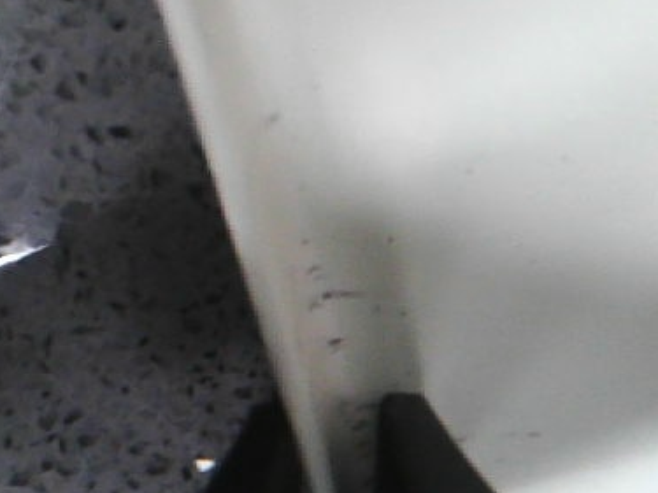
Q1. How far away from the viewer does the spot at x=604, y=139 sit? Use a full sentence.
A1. By my estimate, the spot at x=604, y=139 is 0.116 meters from the camera.

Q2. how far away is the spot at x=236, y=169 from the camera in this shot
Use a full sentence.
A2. Along the camera's viewing axis, the spot at x=236, y=169 is 0.110 meters out.

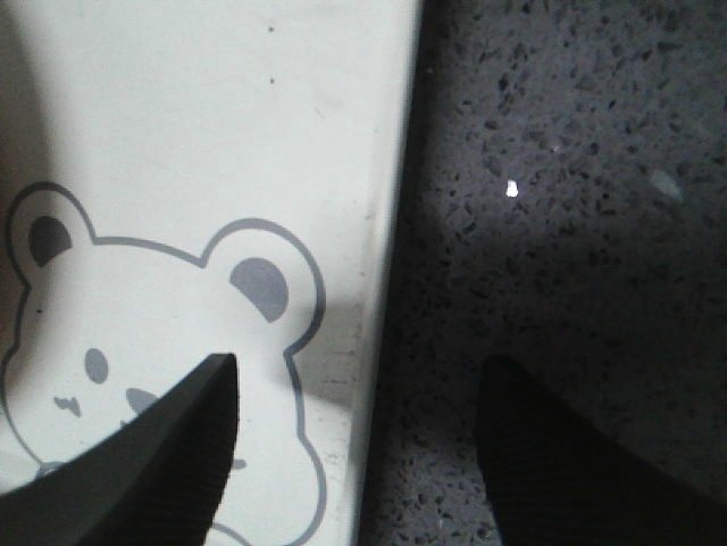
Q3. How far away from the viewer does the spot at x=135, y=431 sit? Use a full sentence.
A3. By my estimate, the spot at x=135, y=431 is 0.084 meters from the camera.

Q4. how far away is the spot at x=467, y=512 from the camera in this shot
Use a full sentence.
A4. Along the camera's viewing axis, the spot at x=467, y=512 is 0.135 meters out.

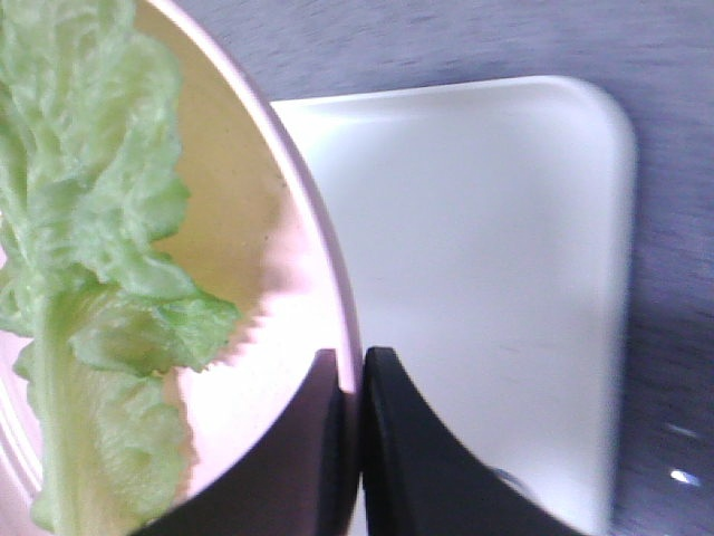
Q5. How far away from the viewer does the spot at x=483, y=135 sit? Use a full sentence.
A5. By my estimate, the spot at x=483, y=135 is 0.247 meters from the camera.

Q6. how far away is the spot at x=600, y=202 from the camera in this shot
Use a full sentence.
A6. Along the camera's viewing axis, the spot at x=600, y=202 is 0.210 meters out.

